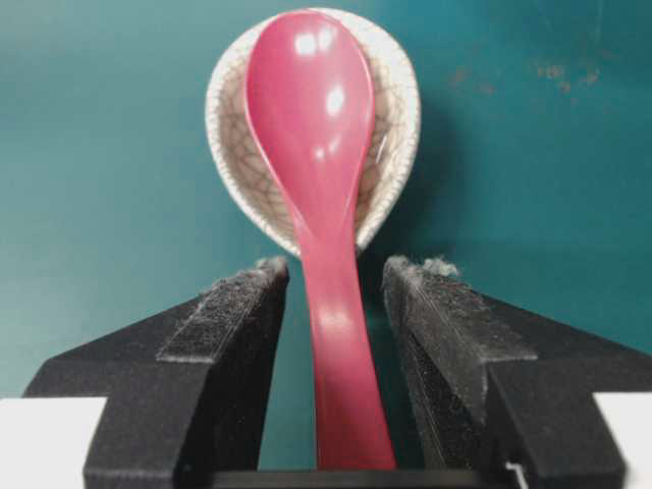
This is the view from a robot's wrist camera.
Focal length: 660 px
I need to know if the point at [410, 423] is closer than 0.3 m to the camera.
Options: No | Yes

Yes

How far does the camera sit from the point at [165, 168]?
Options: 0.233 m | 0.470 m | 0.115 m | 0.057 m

0.233 m

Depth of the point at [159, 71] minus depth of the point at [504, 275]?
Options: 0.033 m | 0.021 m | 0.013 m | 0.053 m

0.053 m

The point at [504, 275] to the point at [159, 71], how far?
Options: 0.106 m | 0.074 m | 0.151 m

0.151 m

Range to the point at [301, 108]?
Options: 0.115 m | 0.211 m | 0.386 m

0.211 m

